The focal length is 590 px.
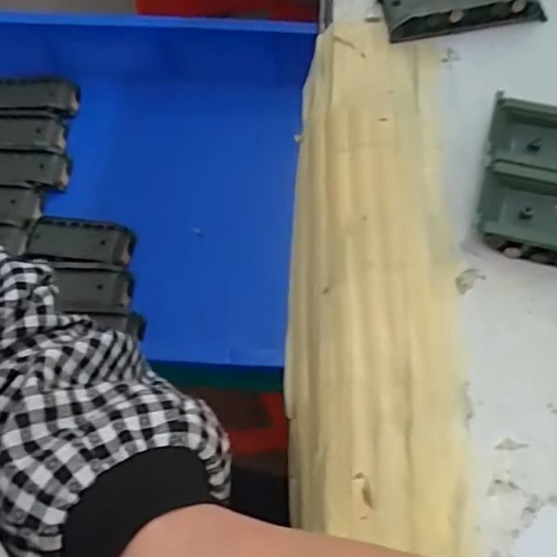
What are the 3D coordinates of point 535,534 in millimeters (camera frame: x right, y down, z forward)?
(101, 100, 222)

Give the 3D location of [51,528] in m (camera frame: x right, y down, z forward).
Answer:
(-0.070, 0.077, 0.187)

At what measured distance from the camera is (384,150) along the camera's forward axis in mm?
315

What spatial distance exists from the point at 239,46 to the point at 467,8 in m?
0.338

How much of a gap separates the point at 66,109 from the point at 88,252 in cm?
17.9

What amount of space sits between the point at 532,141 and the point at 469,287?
8.8cm

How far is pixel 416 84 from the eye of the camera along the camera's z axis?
0.341 metres

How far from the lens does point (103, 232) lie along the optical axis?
58.4cm

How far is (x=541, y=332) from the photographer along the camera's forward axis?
0.859 ft

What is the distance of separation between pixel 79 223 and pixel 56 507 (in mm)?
434

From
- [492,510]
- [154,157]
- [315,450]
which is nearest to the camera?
[492,510]

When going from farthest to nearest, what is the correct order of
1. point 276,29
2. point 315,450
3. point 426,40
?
point 276,29
point 426,40
point 315,450

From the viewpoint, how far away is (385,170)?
1.006ft

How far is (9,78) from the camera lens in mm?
679

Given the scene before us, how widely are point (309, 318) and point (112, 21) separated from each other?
1.616ft

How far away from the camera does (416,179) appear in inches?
12.01

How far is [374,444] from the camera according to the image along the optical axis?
24.0cm

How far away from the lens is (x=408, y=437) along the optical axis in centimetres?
23.9

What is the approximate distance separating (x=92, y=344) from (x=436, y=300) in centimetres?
15.2

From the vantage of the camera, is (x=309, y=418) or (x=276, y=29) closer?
(x=309, y=418)

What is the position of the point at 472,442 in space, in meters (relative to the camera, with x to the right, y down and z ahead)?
(0.081, 0.069, 0.240)

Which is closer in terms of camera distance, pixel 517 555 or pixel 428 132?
pixel 517 555

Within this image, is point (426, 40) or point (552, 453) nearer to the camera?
point (552, 453)
